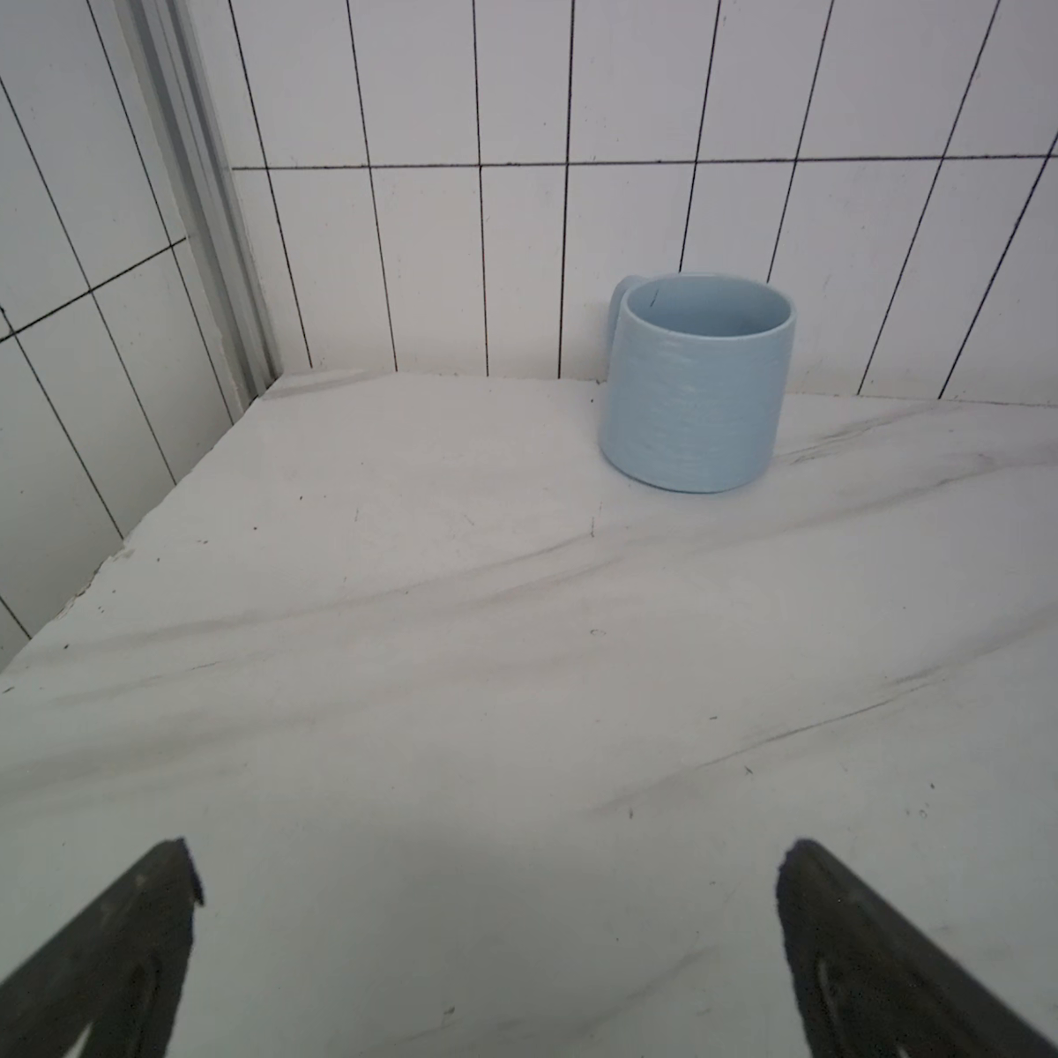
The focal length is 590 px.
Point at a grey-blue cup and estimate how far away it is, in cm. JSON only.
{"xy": [708, 350], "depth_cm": 29.1}
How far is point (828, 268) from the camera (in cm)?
38.8
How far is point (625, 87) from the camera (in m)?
0.357
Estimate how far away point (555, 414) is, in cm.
39.2
